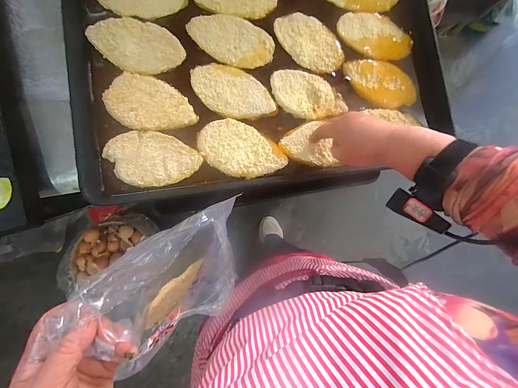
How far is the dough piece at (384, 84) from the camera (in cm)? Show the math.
Endpoints: (345, 77), (415, 88)
Physical size ≈ 12.8 cm
Size in pixels = √((415 − 345)² + (88 − 77)²) = 71 px
Focal length ≈ 280 px
Depth = focal length × physical size / size in pixels = 280 × 12.8 / 71 = 50.5 cm
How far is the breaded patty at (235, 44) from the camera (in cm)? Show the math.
Endpoints: (185, 25), (273, 54)
Physical size ≈ 15.6 cm
Size in pixels = √((273 − 185)² + (54 − 25)²) = 93 px
Depth = focal length × physical size / size in pixels = 280 × 15.6 / 93 = 47.0 cm
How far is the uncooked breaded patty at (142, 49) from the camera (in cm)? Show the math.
Endpoints: (85, 34), (185, 58)
Physical size ≈ 16.7 cm
Size in pixels = √((185 − 85)² + (58 − 34)²) = 103 px
Depth = focal length × physical size / size in pixels = 280 × 16.7 / 103 = 45.4 cm
